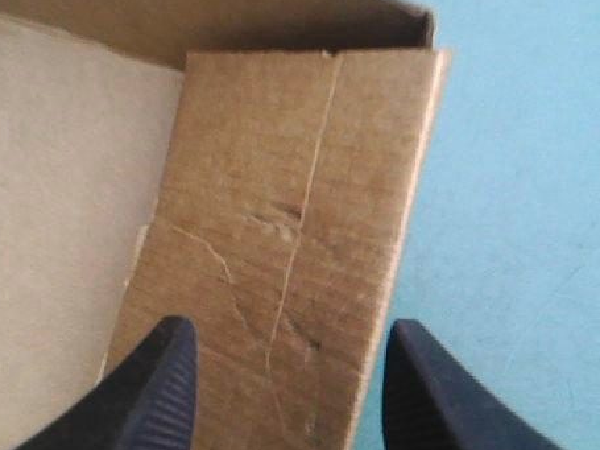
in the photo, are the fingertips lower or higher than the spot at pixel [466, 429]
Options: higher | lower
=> higher
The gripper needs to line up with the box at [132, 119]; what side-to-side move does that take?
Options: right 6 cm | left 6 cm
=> left 6 cm
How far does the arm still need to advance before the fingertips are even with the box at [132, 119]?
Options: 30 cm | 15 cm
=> 15 cm
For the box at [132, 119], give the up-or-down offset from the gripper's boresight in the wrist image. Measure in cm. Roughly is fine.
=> up 1 cm
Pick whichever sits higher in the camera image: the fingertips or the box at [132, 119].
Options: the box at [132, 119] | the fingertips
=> the box at [132, 119]
